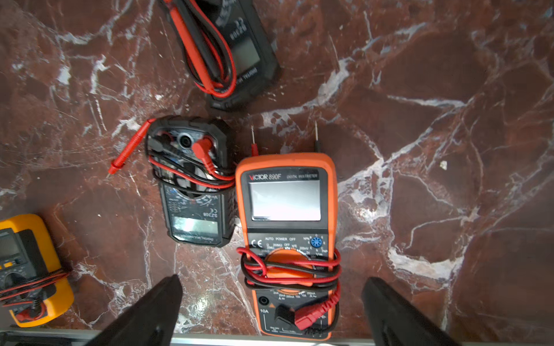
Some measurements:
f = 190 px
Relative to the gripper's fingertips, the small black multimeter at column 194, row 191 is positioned 0.067 metres to the left, 0.000 metres up and 0.081 metres forward.
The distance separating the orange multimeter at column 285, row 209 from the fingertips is 0.068 metres.
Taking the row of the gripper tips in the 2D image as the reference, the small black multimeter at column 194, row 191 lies above it.
